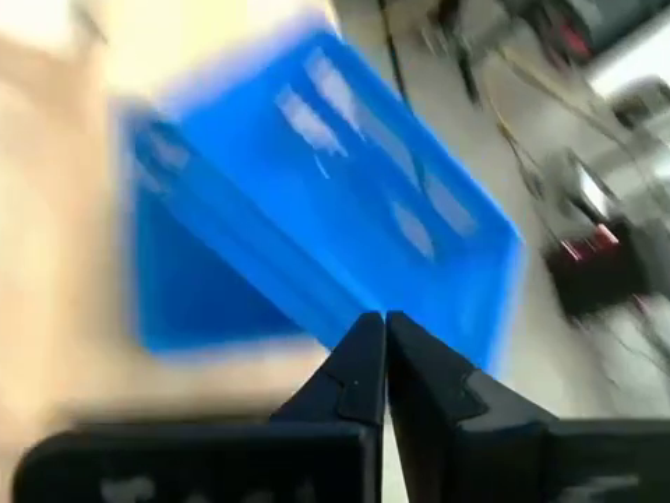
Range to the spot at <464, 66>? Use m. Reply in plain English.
The distance between the camera and the spot at <464, 66> comes out to 2.83 m.
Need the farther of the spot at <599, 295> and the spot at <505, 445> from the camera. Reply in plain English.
Between the spot at <599, 295> and the spot at <505, 445>, the object deeper in the scene is the spot at <599, 295>.
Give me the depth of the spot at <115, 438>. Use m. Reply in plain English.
The depth of the spot at <115, 438> is 0.03 m.
